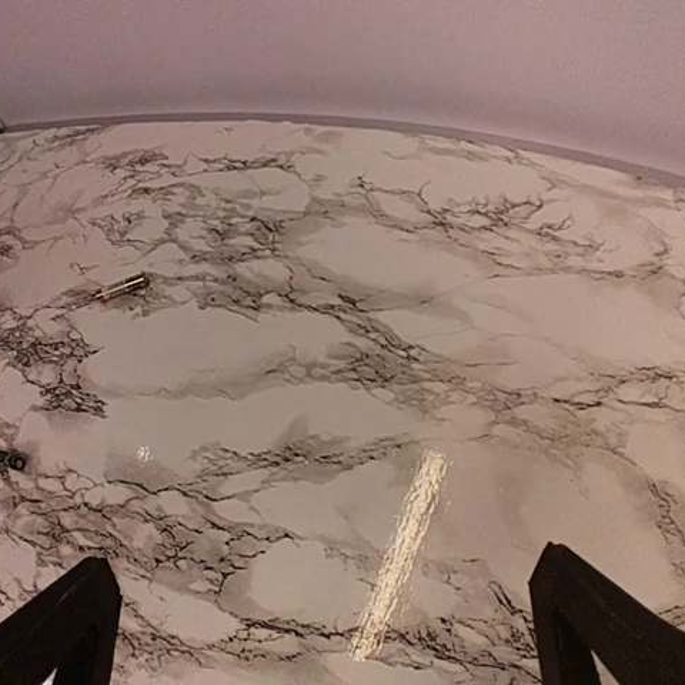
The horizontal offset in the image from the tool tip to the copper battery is 143 mm left.
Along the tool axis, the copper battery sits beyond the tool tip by 279 mm.
